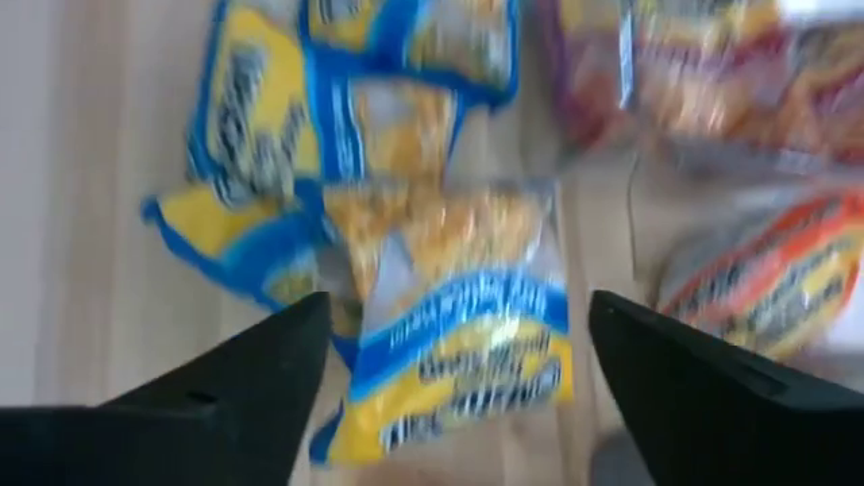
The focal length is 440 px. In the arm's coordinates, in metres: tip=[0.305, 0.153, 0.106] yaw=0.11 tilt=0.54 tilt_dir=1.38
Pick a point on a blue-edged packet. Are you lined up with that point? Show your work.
Blue-edged packet: pixel (442, 41)
Spot straight below the gripper: (436, 313)
Error right in the picture ≈ 0.010 m
Error up in the picture ≈ 0.131 m
Picture right, in the arm's axes = (cos(yaw), sin(yaw)) = (cos(0.11), sin(0.11)) = (0.994, 0.110)
Picture up, in the arm's axes = (-sin(yaw), cos(yaw)) = (-0.110, 0.994)
Move = error right * picture right + error up * picture up = 0.010 * (0.994, 0.110) + 0.131 * (-0.110, 0.994) = (-0.004, 0.131) m
Goal = tip + move = (0.305, 0.153) + (-0.004, 0.131) = (0.301, 0.284) m
Distance to move = sqrt((-0.004)^2 + 0.131^2) = 0.131 m
Lined up (within 0.02 m)? 0.131 >= 0.02, so no
